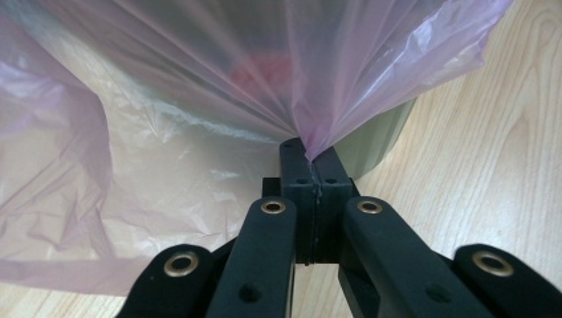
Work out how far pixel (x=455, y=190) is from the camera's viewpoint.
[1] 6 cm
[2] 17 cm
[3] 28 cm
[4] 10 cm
2
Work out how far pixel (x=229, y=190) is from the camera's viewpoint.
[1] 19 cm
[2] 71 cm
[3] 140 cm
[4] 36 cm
1
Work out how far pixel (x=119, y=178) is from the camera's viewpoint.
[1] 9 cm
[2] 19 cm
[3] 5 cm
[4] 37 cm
2
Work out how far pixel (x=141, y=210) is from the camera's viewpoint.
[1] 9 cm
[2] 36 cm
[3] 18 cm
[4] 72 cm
3
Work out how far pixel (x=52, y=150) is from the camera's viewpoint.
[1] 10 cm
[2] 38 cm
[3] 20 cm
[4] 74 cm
3
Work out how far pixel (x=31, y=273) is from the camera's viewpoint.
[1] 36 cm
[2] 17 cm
2
